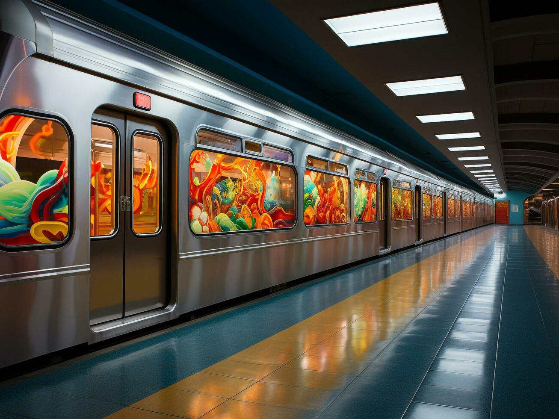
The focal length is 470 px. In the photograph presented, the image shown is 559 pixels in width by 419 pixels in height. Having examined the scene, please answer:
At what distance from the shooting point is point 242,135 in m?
5.90

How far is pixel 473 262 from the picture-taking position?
11.1 m

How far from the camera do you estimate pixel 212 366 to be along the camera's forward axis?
12.3 ft

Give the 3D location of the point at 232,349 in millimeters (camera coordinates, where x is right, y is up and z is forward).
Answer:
(-416, -1247, 4181)

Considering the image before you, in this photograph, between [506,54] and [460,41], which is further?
[506,54]

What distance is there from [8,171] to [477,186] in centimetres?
4613

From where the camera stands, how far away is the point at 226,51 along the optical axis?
7.61 m

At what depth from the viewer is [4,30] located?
10.5 feet

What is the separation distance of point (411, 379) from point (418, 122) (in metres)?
10.0

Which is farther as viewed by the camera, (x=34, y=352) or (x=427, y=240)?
(x=427, y=240)

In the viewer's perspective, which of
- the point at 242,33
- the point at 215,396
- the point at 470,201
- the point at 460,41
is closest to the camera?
the point at 215,396

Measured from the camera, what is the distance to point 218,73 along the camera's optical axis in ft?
28.1

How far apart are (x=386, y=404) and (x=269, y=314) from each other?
2.75 metres

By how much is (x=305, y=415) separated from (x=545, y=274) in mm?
7947

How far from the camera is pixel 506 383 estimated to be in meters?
3.27

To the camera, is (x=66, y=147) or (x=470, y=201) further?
(x=470, y=201)

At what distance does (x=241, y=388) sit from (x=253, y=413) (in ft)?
1.36

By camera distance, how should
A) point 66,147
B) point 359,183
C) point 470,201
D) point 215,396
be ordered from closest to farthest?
point 215,396
point 66,147
point 359,183
point 470,201

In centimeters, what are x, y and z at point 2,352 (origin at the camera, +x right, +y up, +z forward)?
(-190, -98, 330)

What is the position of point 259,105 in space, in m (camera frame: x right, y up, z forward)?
(-0.27, 1.40, 6.29)

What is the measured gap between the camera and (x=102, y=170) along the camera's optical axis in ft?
14.0

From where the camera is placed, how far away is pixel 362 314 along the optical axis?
5.53 metres

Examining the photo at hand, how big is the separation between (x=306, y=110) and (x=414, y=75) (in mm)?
4159
